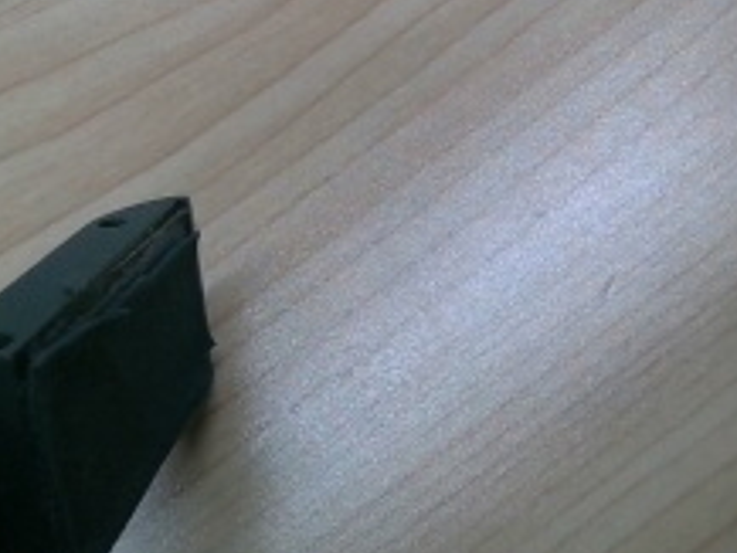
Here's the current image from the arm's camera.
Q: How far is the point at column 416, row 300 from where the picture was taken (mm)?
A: 107 mm.
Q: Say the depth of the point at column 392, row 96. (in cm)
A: 12.0 cm.
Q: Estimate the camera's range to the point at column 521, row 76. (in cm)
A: 11.9 cm.
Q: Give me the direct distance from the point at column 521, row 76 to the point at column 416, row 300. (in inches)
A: 1.7 in.
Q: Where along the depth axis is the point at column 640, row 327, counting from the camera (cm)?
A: 10.2 cm.
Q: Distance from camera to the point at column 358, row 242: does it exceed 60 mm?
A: Yes.
